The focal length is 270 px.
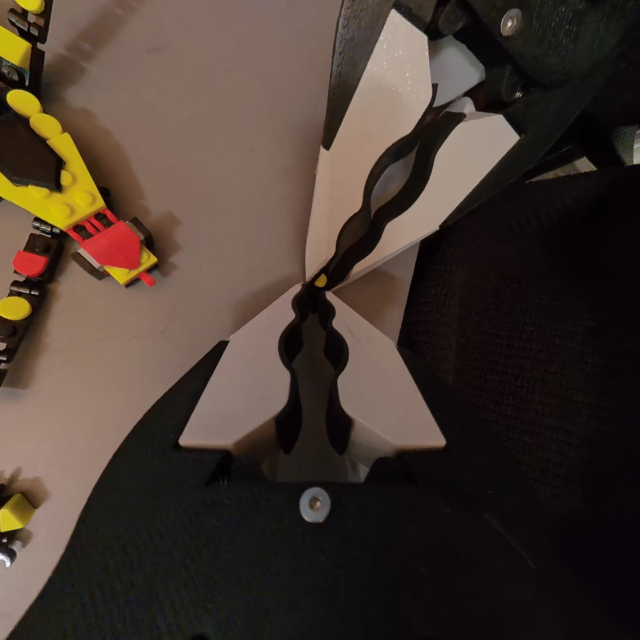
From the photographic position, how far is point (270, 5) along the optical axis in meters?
0.15

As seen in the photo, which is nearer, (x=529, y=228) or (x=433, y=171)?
(x=433, y=171)

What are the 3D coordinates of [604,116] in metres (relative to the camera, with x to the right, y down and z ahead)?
(0.211, -0.150, 0.201)

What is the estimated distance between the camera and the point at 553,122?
0.10 m

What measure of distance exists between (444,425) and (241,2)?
22.1cm

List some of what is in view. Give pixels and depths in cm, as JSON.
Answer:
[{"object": "grey table", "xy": [206, 137], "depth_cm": 13.3}]

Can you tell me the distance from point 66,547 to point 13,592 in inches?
0.67

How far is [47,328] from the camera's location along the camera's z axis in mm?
104

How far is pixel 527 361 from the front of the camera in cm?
15.3

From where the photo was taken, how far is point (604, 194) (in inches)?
7.19

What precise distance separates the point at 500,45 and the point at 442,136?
2.6cm

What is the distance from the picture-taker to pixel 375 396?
0.08 meters

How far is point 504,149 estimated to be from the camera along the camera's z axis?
105 mm

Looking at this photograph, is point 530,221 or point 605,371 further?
point 530,221

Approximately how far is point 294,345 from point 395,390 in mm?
42

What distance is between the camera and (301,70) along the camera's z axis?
0.521 ft

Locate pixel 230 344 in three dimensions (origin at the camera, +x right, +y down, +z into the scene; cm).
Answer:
(-3.1, 0.9, 9.5)

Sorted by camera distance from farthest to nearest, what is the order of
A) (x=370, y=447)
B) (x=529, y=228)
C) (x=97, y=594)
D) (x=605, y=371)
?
(x=529, y=228) → (x=605, y=371) → (x=370, y=447) → (x=97, y=594)
